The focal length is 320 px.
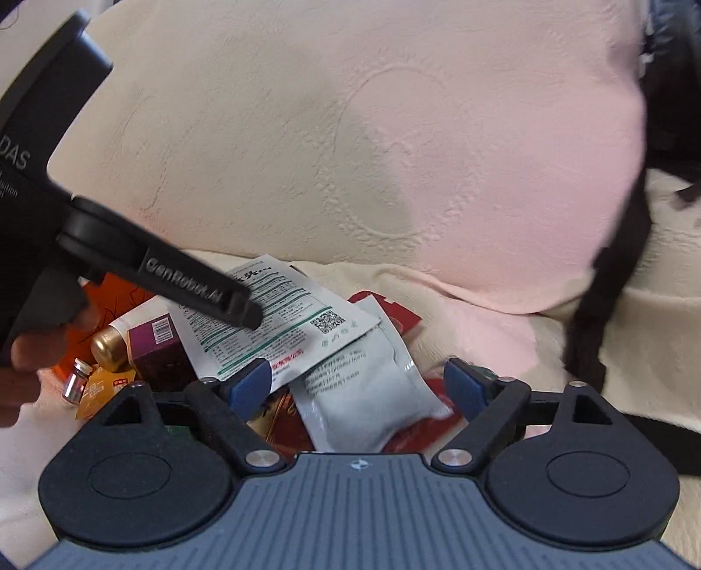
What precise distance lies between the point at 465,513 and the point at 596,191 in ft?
1.091

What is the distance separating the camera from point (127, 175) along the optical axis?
0.423 meters

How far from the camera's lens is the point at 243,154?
34.4cm

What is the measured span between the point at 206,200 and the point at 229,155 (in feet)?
0.231

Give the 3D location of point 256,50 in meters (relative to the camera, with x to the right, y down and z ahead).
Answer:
(-0.104, -0.271, 0.291)

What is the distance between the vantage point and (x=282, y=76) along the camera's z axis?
29.5 cm

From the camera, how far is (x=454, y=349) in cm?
26.4

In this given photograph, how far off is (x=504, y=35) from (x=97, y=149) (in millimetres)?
624

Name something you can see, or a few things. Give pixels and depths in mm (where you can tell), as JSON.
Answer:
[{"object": "small vial", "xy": [75, 380], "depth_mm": 240}, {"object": "gold-capped tube", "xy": [109, 344], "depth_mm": 238}, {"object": "purple carton", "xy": [158, 350], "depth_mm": 228}, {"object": "padded white pouch", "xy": [373, 394]}, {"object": "cream bedspread", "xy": [503, 333], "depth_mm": 292}, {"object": "yellow packet", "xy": [102, 387], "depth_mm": 228}]

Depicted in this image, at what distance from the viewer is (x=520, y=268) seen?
0.304 metres

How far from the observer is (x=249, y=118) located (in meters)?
0.324

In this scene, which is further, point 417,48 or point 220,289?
point 417,48

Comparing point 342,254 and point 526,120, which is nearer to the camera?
point 526,120

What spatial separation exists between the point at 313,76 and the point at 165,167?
24.4 cm

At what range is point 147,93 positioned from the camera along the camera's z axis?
0.354 meters

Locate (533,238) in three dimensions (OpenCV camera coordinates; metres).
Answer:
(0.177, -0.054, 0.288)

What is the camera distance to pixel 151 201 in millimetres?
425
